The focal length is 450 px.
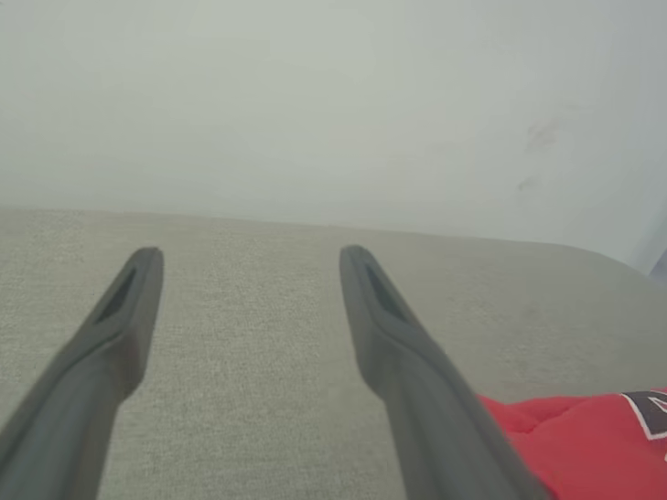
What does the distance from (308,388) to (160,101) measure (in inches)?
17.34

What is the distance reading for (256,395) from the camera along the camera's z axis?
0.857 feet

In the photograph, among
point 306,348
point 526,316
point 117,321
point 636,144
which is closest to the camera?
point 117,321

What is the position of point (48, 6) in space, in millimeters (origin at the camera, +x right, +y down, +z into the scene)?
(-317, -275, 450)

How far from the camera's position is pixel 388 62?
640 millimetres

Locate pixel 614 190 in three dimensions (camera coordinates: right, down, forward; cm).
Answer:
(55.7, -12.0, 96.2)

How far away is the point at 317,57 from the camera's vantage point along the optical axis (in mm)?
597

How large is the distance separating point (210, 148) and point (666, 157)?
0.899 meters

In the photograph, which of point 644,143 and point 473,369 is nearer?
point 473,369

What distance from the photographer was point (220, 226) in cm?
43.9

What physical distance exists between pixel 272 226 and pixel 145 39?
11.14 inches

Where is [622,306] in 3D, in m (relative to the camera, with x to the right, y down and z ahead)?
(0.305, 0.059, 0.518)

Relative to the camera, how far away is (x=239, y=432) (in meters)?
0.237

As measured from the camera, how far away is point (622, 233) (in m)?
1.050

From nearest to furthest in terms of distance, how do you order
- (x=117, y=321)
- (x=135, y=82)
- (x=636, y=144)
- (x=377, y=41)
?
(x=117, y=321), (x=135, y=82), (x=377, y=41), (x=636, y=144)

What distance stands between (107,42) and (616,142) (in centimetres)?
88.3

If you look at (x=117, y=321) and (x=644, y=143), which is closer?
(x=117, y=321)

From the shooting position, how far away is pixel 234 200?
66.7 centimetres

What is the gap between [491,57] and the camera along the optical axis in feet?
2.277

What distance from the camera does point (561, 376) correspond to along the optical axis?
36.5 centimetres

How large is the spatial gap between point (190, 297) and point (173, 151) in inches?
13.44

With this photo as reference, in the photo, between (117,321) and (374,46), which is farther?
(374,46)

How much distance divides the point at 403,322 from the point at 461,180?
76.4cm
